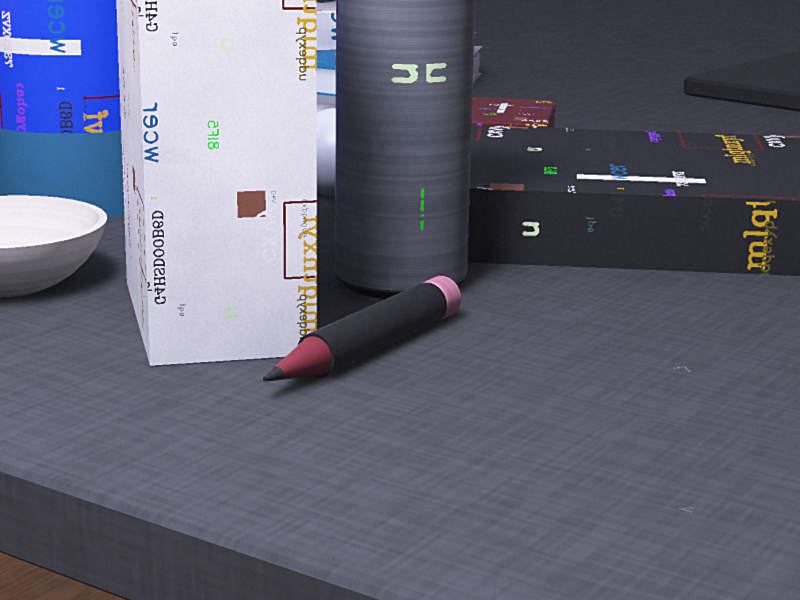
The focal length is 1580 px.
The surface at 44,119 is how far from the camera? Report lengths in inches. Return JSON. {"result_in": 28.0}
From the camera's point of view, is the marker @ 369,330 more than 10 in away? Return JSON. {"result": true}
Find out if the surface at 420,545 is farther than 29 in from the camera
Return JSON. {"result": false}
